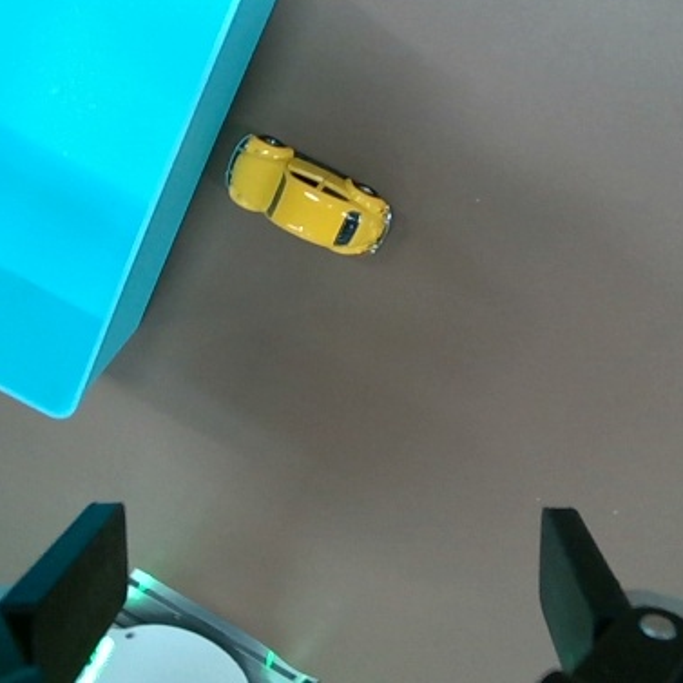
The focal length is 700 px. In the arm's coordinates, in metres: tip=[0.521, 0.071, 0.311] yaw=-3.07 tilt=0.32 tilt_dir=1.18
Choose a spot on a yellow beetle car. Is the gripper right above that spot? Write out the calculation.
Yellow beetle car: pixel (308, 198)
Going straight down, the gripper lands at: (435, 169)
Error right in the image ≈ -0.076 m
Error up in the image ≈ -0.011 m
Image right, in the arm's axes = (cos(yaw), sin(yaw)) = (cos(-3.07), sin(-3.07)) = (-0.997, -0.072)
Image up, in the arm's axes = (-sin(yaw), cos(yaw)) = (0.072, -0.997)
Move = error right × image right + error up × image up = -0.076 × (-0.997, -0.072) + (-0.011) × (0.072, -0.997) = (0.075, 0.016) m
New position = tip + move = (0.521, 0.071) + (0.075, 0.016) = (0.596, 0.087) m
Distance to move = √(0.075² + 0.016²) = 0.077 m
Lined up (within 0.02 m)? 0.077 ≥ 0.02, so no
